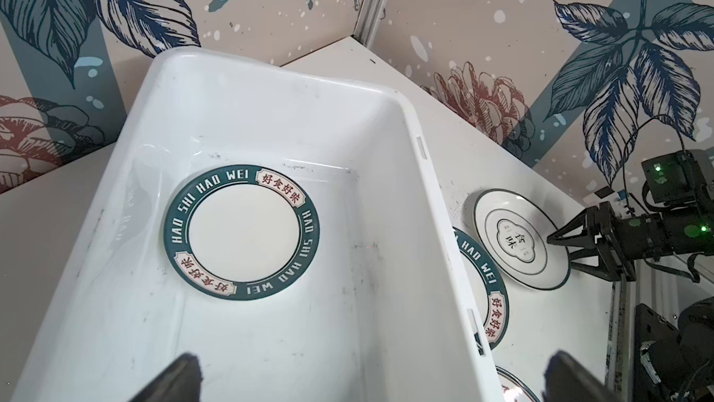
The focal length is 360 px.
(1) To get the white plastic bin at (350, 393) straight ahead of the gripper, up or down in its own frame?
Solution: Down
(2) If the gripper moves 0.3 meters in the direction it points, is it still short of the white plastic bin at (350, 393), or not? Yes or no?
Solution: No
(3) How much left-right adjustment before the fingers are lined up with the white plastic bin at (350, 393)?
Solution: Left by 0.019 meters
